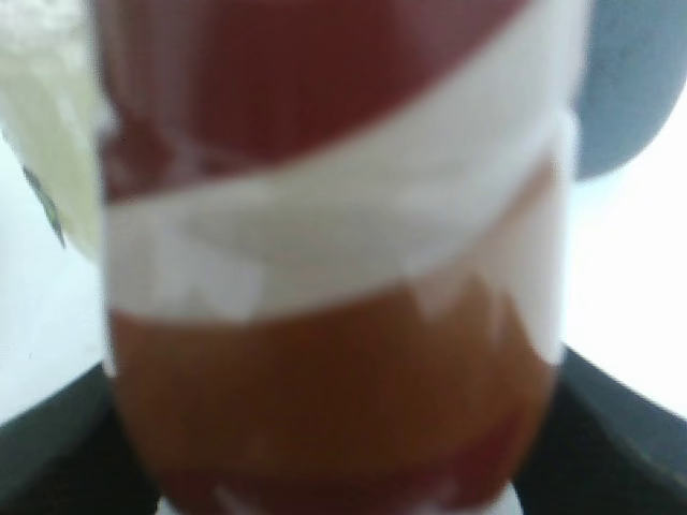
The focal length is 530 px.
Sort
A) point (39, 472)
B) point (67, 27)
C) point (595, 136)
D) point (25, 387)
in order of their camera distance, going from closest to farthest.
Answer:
point (39, 472)
point (67, 27)
point (25, 387)
point (595, 136)

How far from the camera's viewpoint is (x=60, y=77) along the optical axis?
0.109 m

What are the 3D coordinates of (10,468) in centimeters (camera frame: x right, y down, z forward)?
(-4.1, 2.8, 6.4)

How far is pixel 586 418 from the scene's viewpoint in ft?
0.248

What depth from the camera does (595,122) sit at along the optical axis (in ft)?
0.541

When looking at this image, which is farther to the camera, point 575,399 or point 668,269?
point 668,269

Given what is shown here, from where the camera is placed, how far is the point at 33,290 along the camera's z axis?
0.504 ft

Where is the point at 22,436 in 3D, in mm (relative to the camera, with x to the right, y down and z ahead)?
(-43, 26, 71)

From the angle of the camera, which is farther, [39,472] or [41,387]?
[41,387]

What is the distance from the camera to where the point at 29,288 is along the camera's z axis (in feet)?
0.506

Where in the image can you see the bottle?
[334, 269]

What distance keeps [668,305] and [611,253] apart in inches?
0.87

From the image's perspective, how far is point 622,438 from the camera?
0.228 ft

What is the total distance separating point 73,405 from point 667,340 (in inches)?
5.70

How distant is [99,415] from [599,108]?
0.509 ft

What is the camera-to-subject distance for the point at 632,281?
160mm

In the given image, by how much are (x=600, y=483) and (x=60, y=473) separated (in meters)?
0.071

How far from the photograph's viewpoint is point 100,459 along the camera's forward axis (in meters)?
0.074
